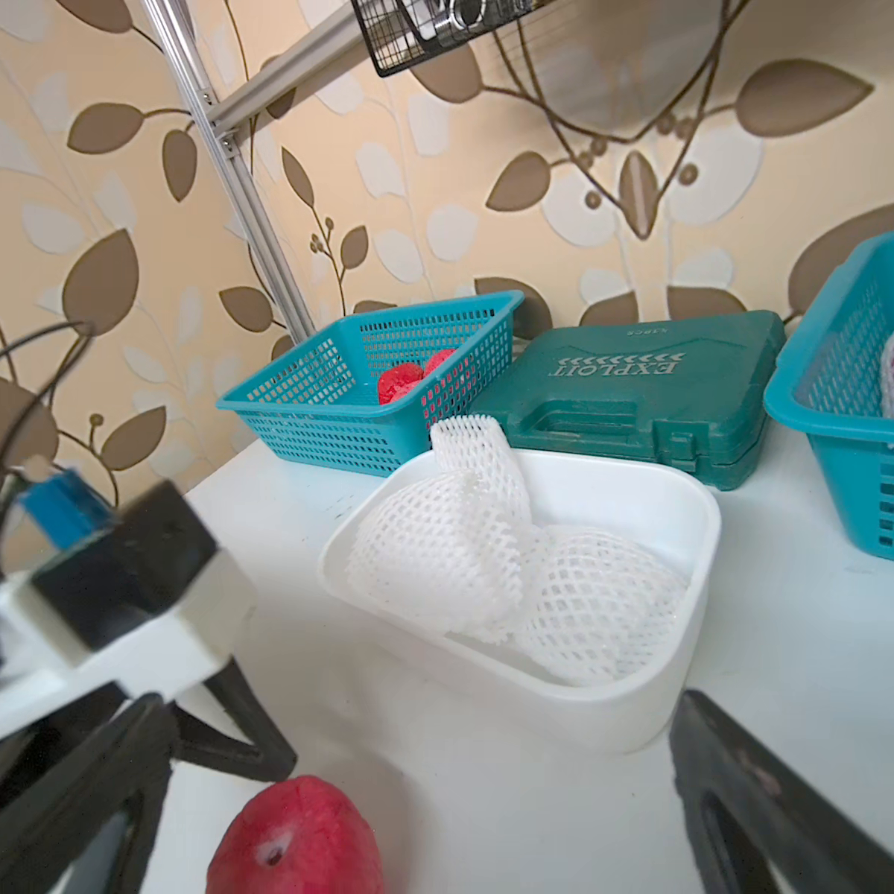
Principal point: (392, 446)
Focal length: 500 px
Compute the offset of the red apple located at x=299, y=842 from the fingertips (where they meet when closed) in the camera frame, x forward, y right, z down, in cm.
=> (12.3, -5.0, 11.4)
